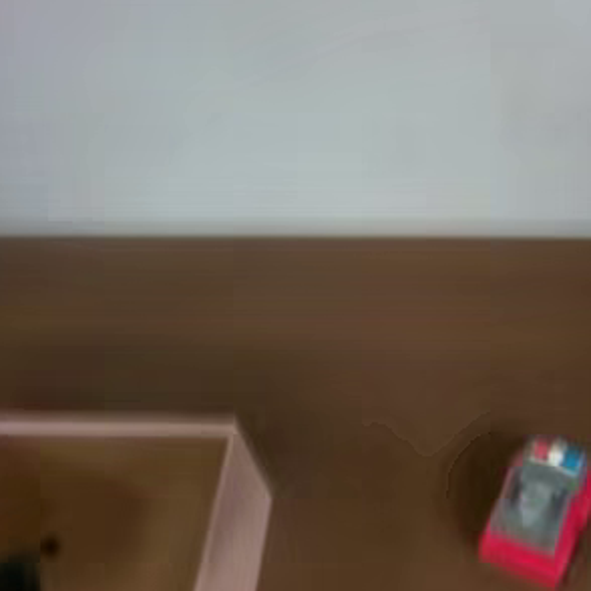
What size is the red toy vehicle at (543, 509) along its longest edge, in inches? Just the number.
3.6

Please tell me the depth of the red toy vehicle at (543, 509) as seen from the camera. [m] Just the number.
0.384

